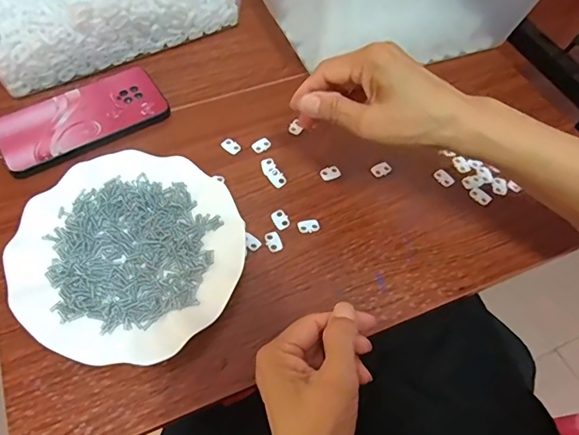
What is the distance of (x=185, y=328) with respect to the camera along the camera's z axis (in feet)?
1.110

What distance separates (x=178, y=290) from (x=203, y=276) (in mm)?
23

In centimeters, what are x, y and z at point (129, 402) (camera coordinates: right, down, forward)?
(-11.6, 13.5, 32.5)

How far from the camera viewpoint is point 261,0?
57.1 centimetres

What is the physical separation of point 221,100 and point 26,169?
0.673ft

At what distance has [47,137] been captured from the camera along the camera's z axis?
1.390ft

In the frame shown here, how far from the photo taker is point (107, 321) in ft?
1.116

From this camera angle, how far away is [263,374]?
0.304 meters

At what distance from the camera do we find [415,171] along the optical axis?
18.02 inches

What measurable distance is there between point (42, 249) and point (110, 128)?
140mm

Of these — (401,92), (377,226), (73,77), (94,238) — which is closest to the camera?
(401,92)

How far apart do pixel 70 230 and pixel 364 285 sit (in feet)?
0.830

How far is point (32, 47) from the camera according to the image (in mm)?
432

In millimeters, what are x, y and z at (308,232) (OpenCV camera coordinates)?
(16, 14, 410)

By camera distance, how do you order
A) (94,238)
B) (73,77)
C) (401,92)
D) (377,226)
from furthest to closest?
(73,77) > (377,226) > (94,238) > (401,92)

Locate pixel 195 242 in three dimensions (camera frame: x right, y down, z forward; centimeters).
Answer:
(-8.0, 2.1, 38.4)

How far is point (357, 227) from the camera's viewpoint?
1.381ft

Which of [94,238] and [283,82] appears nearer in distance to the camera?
[94,238]

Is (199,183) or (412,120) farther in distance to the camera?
(199,183)

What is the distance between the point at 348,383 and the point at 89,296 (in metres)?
0.209

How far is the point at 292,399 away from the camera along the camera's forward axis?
0.284 m

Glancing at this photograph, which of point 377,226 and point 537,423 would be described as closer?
point 377,226

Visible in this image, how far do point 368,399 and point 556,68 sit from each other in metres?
0.477
